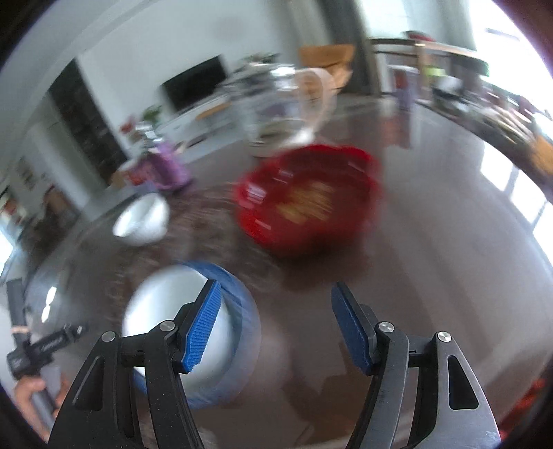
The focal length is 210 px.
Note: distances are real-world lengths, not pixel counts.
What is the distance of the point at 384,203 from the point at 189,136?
2.850 m

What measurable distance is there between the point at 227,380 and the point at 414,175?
35.2 cm

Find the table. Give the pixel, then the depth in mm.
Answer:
(449, 242), 186 mm

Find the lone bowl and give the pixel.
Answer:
(142,218)

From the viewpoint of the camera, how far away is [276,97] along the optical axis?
0.348 metres

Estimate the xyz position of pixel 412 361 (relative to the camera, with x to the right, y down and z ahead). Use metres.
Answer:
(0.055, 0.053, 0.059)

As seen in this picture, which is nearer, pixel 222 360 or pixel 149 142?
pixel 222 360

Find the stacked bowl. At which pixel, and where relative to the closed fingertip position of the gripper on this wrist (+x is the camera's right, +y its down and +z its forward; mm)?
(162,307), offset (-117, 47, 63)

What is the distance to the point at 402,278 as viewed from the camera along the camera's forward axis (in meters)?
0.186

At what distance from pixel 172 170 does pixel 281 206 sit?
296mm

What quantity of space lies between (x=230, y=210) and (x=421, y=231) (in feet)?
0.937

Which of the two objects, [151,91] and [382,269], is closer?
[382,269]

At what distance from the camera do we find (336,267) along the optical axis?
221 millimetres

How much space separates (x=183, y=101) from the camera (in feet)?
7.511

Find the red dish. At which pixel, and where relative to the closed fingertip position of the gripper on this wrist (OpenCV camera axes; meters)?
(308, 207), offset (0.042, -0.063, 0.136)

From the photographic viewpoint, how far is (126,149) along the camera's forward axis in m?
2.430

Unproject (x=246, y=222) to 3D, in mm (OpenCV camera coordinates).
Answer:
(-30, -7, 235)

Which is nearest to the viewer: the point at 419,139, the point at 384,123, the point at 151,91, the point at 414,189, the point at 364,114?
the point at 414,189

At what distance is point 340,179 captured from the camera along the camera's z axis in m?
0.278

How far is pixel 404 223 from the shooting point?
0.226m

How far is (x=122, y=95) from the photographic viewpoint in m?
1.978

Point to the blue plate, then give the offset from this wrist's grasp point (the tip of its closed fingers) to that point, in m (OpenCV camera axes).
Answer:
(242, 311), offset (-0.028, 0.036, 0.046)
